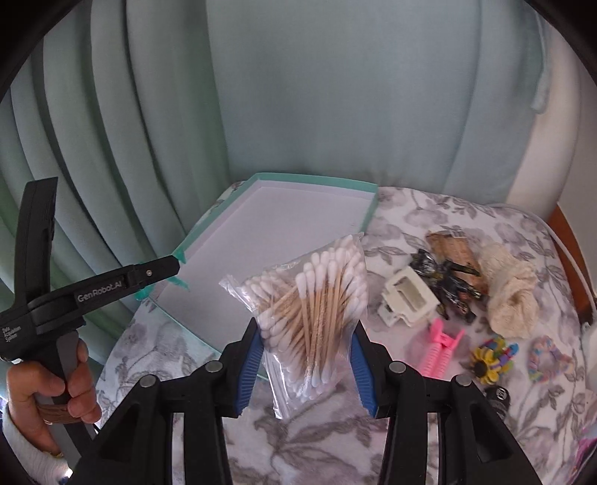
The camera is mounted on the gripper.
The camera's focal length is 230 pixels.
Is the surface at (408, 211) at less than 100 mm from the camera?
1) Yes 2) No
2) No

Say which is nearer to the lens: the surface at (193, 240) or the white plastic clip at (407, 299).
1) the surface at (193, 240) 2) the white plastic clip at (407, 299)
2) the white plastic clip at (407, 299)

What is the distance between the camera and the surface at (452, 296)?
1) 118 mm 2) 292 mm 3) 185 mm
3) 185 mm

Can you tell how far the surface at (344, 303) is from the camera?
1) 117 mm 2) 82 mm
1) 117 mm

